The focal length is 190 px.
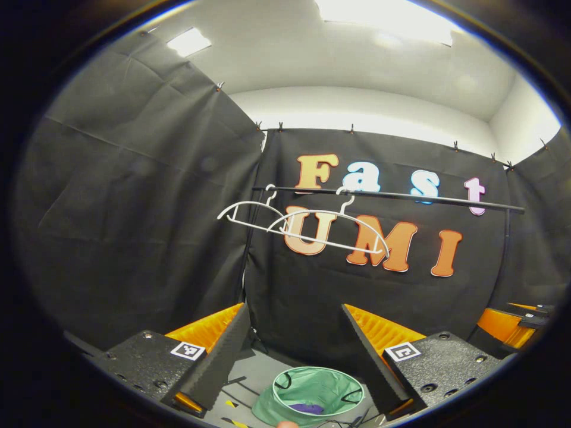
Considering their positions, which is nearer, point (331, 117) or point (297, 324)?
point (297, 324)

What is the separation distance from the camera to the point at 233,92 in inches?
82.50

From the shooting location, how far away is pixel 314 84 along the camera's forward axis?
180.4 cm

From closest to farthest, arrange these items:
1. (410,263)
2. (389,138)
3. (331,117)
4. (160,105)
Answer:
1. (160,105)
2. (410,263)
3. (389,138)
4. (331,117)

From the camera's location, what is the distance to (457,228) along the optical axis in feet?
2.454

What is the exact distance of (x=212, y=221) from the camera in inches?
40.08

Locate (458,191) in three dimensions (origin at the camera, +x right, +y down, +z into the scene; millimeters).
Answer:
(1035, -160, 779)

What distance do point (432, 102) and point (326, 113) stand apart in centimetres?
137.0

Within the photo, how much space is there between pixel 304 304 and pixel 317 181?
0.862m

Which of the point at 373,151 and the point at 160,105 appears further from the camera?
the point at 373,151

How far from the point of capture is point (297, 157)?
49.51 inches

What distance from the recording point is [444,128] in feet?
4.066

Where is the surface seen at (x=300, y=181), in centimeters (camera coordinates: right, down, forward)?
(9.3, -24.3, 121.0)

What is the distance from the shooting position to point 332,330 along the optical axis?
0.894m

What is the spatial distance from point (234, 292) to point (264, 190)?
0.847 m

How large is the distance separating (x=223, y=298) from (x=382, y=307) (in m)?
0.954

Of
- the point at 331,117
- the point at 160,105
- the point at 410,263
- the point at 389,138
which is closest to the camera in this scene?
the point at 160,105

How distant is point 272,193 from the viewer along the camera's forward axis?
1273 millimetres

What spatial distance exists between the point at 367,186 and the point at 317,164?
0.358 m

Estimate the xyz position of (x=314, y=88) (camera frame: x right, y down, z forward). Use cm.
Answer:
(32.6, -177.6, 187.0)

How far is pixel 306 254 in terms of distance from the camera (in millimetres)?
1088

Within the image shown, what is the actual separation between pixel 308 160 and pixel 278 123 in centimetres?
53.1

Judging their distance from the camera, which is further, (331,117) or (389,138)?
(331,117)
